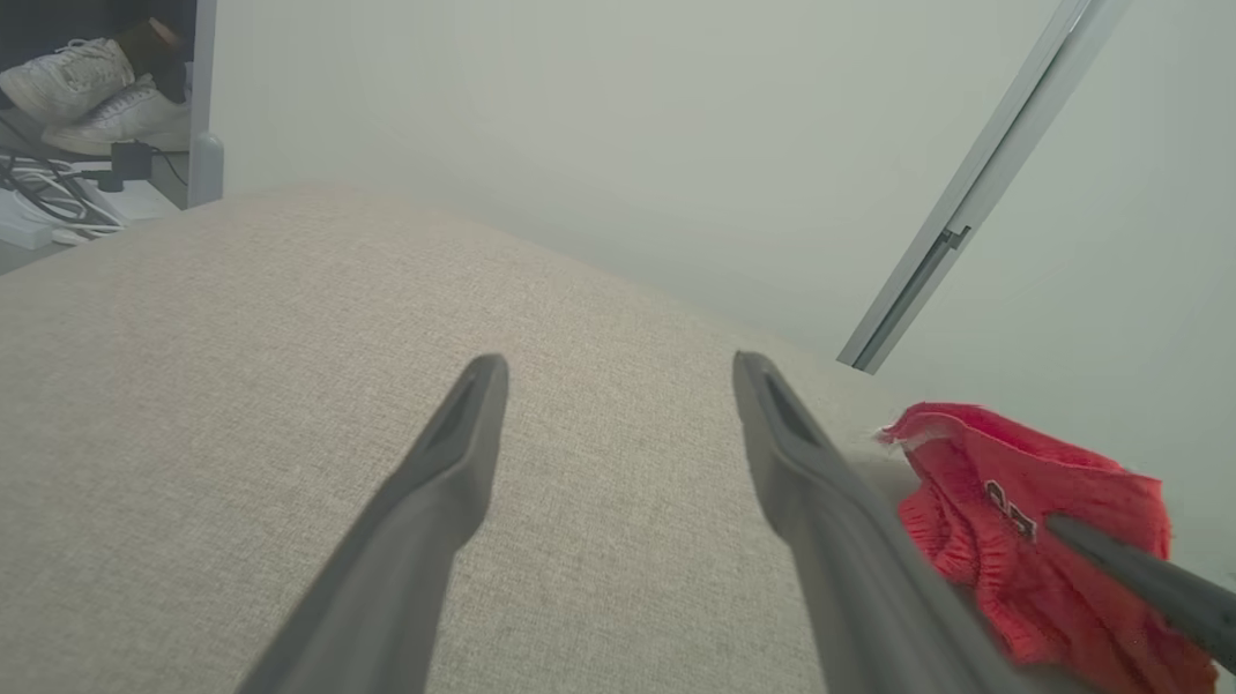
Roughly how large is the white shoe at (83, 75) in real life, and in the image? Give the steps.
Actual size ≈ 21.4 cm
Edges: (16, 106), (125, 57)
Size in pixels = sqrt((125 - 16)^2 + (106 - 57)^2) = 120 px
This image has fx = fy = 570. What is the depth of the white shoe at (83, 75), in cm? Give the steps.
Distance = focal length * actual size / size in pixels = 570 * 21.4 / 120 = 101.7 cm
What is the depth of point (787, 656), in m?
0.235
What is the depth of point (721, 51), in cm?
69.6
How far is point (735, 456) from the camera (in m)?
0.327
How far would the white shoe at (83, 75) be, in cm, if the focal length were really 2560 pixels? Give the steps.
Distance = focal length * actual size / size in pixels = 2560 * 21.4 / 120 = 456.5 cm
